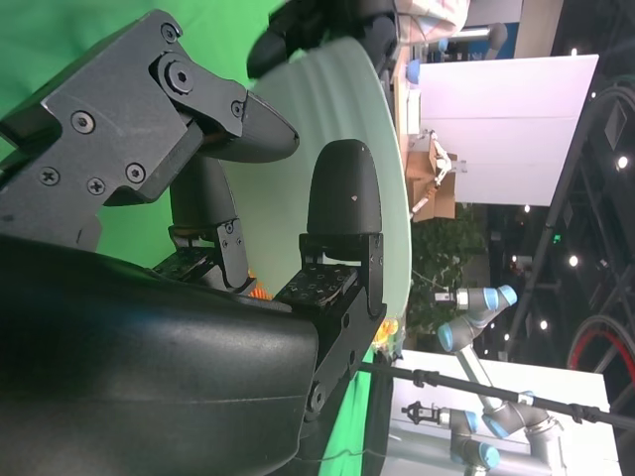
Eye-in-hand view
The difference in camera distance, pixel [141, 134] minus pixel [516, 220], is -509 cm.
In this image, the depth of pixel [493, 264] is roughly 535 cm.
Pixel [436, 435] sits 160 cm from the camera.
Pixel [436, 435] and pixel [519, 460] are 32 cm apart.
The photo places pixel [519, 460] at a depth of 149 cm.
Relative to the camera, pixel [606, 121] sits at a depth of 388 cm.
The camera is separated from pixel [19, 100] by 27 cm.
